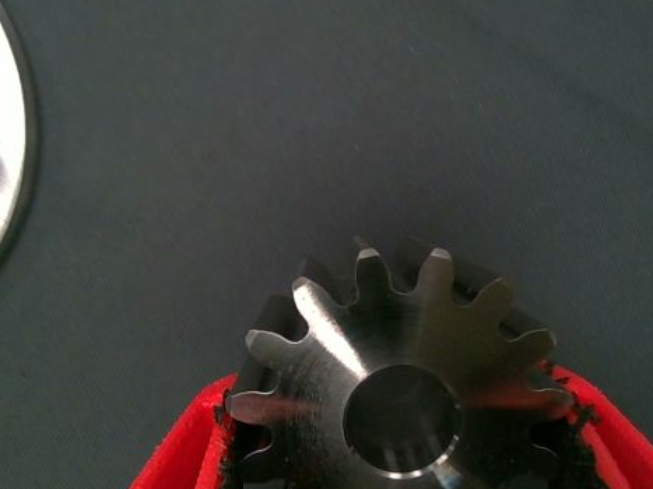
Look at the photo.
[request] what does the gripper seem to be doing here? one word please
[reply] grasping
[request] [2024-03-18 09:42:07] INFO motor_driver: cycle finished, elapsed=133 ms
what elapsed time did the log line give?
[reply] the elapsed time was 133 ms.
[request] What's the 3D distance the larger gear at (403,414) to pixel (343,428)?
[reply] 0.9 cm.
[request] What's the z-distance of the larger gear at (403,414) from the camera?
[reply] 7.6 cm.
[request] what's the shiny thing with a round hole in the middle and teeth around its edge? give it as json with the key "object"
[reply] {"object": "gear"}
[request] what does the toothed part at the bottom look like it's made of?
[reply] shiny metal, probably steel
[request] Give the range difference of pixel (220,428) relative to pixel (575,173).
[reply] -8.0 cm.
